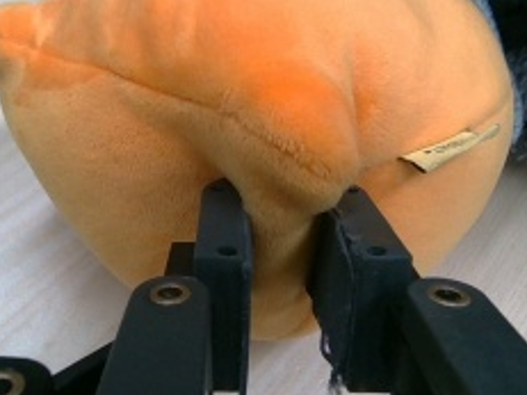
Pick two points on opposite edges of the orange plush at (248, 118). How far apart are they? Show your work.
Physical size ~ 11.9 cm
Opposite edges: (62, 212), (476, 5)
Size in pixels = sqrt((476 - 62)**2 + (212 - 5)**2) = 463 px
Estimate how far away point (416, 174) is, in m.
0.101
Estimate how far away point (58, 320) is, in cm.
15.4
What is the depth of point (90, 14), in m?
0.096
